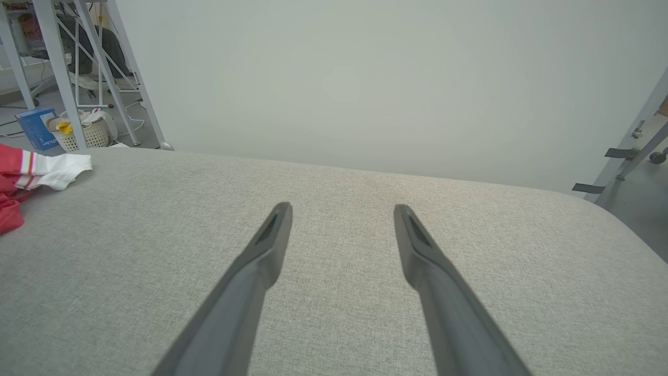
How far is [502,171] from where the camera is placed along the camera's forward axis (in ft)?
1.87

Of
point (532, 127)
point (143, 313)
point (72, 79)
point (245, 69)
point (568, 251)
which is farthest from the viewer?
point (72, 79)

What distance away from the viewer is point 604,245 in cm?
30.7

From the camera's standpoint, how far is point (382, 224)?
0.32 m

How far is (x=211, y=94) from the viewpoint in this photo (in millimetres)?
634

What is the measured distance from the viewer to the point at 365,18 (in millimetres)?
469

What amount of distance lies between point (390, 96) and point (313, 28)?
20.3 centimetres

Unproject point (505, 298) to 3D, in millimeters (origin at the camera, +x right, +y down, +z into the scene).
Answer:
(163, 107, 238)

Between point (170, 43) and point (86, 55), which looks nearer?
point (170, 43)

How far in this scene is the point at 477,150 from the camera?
1.819ft

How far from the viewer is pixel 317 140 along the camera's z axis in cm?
63.2

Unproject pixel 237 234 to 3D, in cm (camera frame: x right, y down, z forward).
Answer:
(-11.0, 5.5, 29.2)

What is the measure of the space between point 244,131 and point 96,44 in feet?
3.23

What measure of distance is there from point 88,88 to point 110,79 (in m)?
0.96

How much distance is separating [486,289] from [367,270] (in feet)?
0.38

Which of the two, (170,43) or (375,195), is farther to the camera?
(170,43)

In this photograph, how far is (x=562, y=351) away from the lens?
7.91 inches

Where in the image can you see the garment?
(32, 172)
